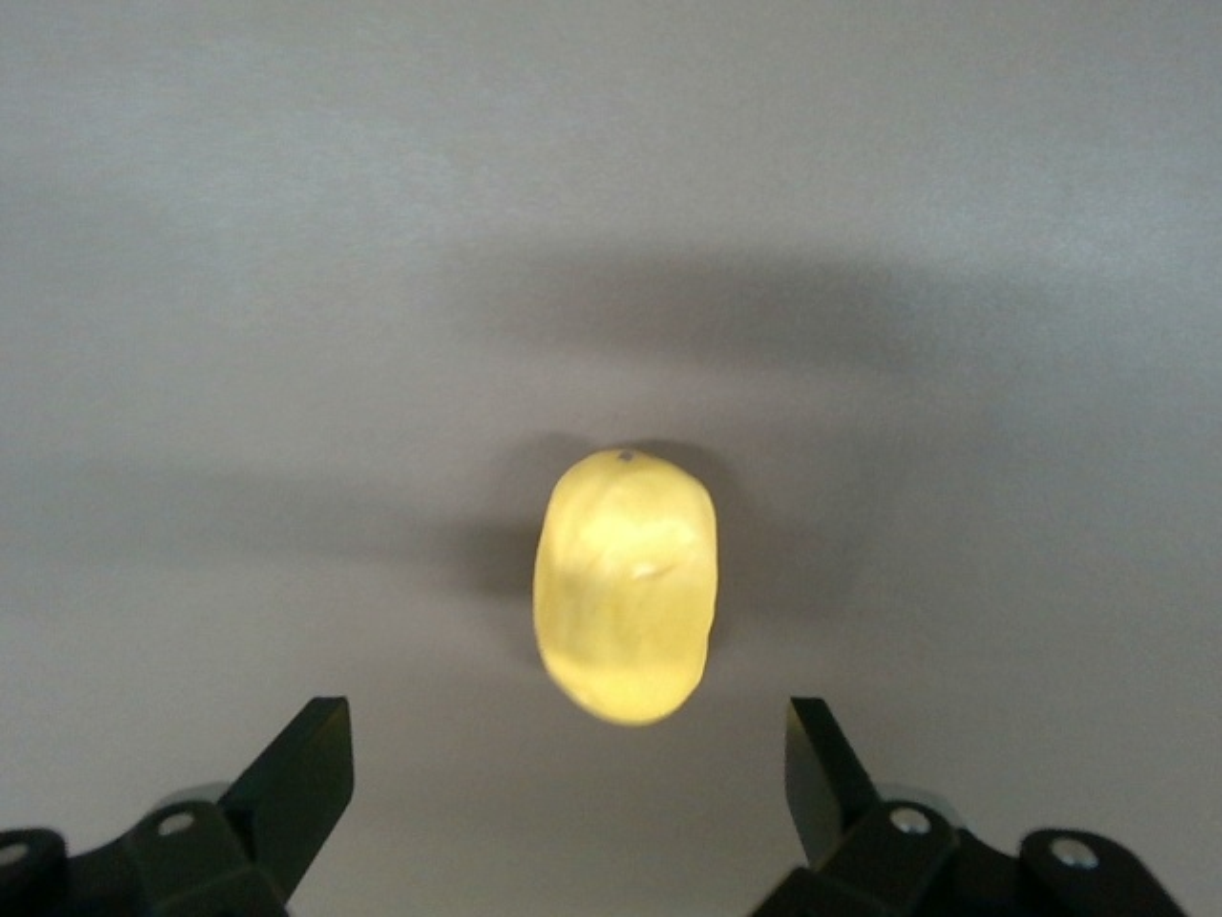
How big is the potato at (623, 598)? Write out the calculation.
Physical span ≈ 8.4 cm
Endpoints: (614, 722), (635, 452)
Apparent span = sqrt((635 - 614)^2 + (722 - 452)^2) = 271 px
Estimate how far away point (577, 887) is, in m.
0.301
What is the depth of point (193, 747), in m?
0.280
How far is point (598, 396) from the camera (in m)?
0.246
